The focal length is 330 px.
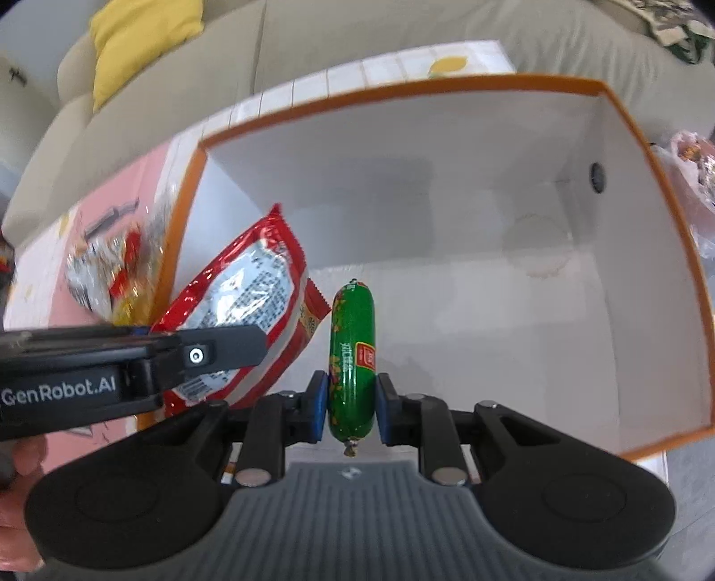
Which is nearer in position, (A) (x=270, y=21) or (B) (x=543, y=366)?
(B) (x=543, y=366)

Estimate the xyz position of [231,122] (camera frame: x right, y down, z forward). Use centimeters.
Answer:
(-17.8, -26.0, 41.3)

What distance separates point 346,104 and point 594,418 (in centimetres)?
28.6

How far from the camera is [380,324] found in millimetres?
260

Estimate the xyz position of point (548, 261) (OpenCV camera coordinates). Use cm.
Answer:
(15.7, -3.2, 23.6)

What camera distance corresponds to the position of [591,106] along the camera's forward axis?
0.513 ft

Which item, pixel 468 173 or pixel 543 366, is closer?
pixel 543 366

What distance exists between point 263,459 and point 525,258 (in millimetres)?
249

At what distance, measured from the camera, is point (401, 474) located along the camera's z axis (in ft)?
0.18

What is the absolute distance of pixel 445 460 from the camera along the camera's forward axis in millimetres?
61

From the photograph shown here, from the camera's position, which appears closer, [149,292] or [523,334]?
[523,334]

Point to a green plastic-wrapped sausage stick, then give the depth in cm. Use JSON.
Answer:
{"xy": [353, 353], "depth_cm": 14.1}

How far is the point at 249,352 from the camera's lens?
5.40 inches

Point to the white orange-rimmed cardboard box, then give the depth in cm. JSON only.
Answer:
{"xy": [492, 313], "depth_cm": 23.9}

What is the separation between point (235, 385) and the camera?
0.15 metres

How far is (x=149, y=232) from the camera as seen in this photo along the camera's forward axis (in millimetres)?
335

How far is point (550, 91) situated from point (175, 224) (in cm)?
27.3

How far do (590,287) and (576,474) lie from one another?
0.744ft

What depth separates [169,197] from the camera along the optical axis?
1.306ft
